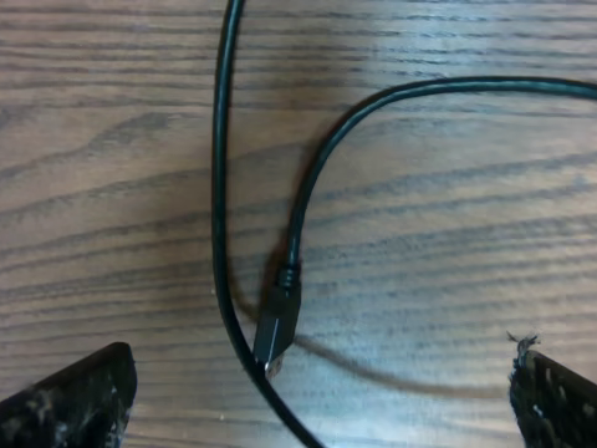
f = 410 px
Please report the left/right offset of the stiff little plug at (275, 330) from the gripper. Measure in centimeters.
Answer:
1.7 left
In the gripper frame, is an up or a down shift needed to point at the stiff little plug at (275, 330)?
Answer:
down
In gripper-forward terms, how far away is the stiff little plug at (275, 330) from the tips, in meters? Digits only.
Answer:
0.038
